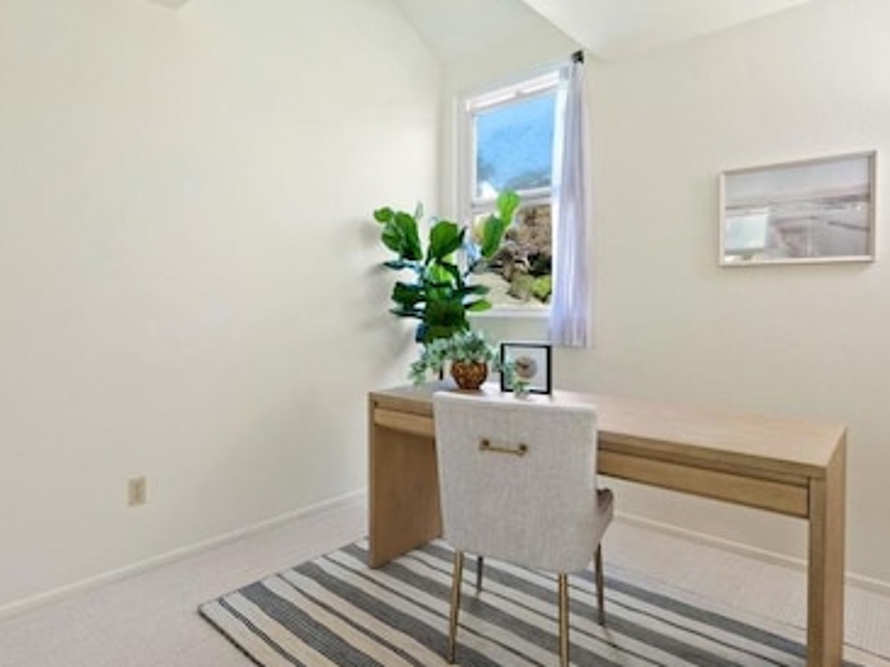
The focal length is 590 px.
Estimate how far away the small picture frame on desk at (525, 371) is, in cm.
222.5
